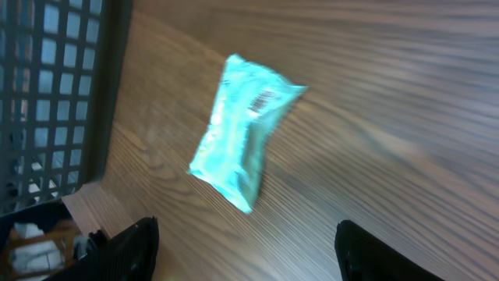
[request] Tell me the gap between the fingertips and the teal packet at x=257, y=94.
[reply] approximately 5.7 inches
